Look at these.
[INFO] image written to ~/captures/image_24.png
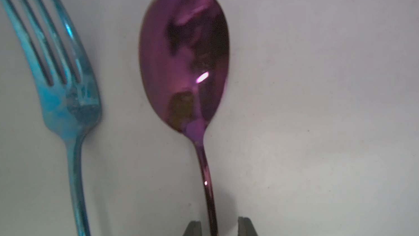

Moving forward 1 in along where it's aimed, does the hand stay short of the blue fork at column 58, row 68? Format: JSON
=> {"value": false}
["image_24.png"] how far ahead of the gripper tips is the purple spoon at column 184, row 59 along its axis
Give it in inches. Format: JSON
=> {"value_in": 0.4}
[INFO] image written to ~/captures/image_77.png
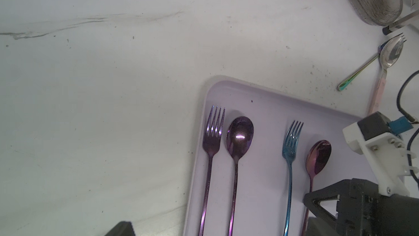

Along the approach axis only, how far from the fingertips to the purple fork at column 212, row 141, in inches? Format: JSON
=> {"value_in": 5.7}
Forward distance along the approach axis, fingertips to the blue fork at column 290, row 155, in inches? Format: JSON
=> {"value_in": 6.6}
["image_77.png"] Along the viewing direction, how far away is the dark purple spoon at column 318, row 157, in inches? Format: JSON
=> {"value_in": 11.0}
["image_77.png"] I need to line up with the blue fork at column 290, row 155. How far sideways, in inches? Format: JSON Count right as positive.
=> {"right_in": 4.9}
